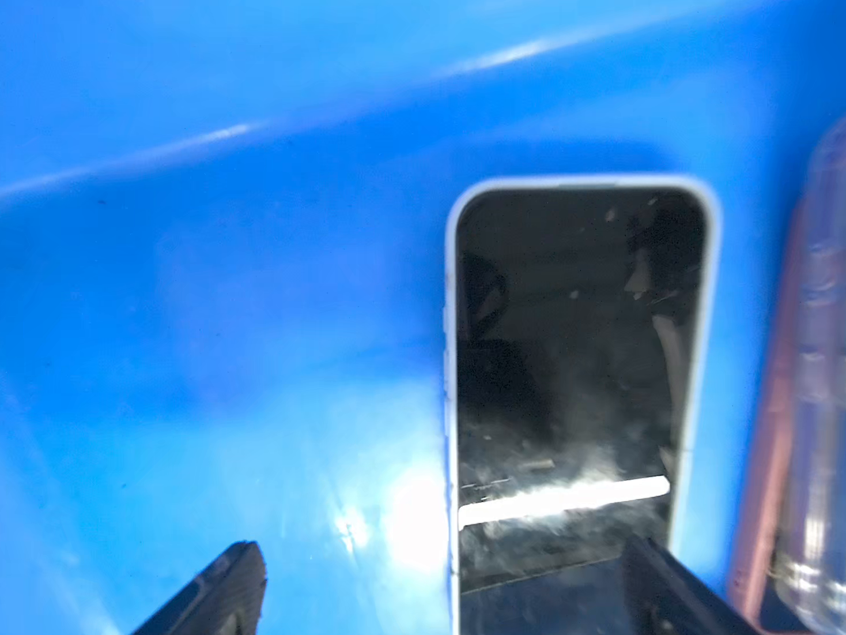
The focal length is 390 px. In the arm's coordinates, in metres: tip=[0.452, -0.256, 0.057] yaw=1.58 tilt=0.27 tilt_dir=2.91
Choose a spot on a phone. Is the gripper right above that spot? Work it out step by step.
Phone: pixel (578, 259)
Where the gripper would land: (419, 472)
Offset right in the image ≈ 0.046 m
Offset up in the image ≈ 0.066 m
Image right, in the arm's axes = (cos(yaw), sin(yaw)) = (cos(1.58), sin(1.58)) = (-0.009, 1.000)
Image up, in the arm's axes = (-sin(yaw), cos(yaw)) = (-1.000, -0.009)
Move = offset right × image right + offset up × image up = 0.046 × (-0.009, 1.000) + 0.066 × (-1.000, -0.009) = (-0.066, 0.045) m
Target = tip + move = (0.452, -0.256) + (-0.066, 0.045) = (0.386, -0.211) m
Distance to move = √((-0.066)² + 0.045²) = 0.080 m
Lined up (within 0.02 m)? 0.080 ≥ 0.02, so no
